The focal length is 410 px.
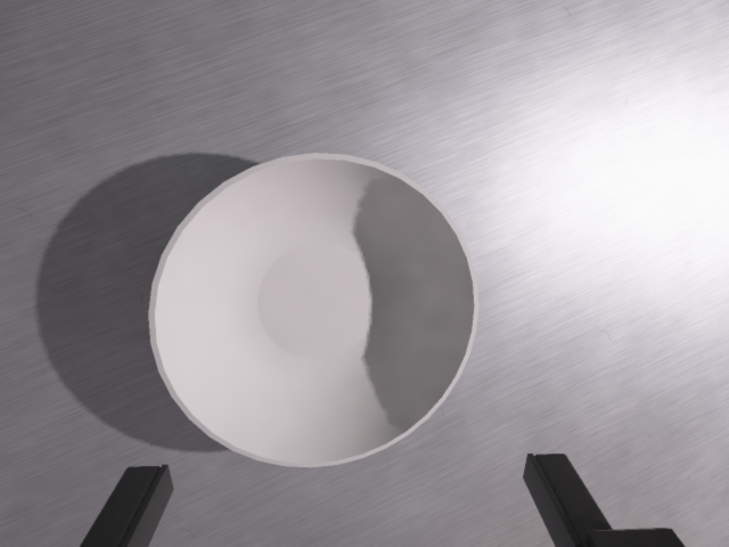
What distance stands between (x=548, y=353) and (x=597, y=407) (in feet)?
0.247

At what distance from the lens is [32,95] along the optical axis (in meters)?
0.221

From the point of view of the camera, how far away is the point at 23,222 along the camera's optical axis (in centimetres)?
23.4

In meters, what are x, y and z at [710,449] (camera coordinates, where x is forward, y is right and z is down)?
(0.390, 0.328, 0.167)

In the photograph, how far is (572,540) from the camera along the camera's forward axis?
9.9 centimetres

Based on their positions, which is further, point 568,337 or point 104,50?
point 568,337

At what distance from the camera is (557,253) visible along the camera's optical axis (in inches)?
12.17

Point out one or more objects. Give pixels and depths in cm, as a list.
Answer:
- bowl [313,310]: 27.6 cm

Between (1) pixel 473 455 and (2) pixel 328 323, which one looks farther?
(1) pixel 473 455

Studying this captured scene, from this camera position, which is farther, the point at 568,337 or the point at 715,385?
the point at 715,385

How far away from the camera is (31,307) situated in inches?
9.61

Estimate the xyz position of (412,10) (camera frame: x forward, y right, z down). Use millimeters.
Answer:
(251, 30, -160)

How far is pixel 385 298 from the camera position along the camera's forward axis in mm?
284

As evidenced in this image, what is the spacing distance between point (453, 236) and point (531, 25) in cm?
15.2

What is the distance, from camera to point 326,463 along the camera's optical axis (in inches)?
10.06

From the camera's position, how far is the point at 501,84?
0.893 ft

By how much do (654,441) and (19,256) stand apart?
1.663 feet

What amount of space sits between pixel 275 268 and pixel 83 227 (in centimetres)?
11.2
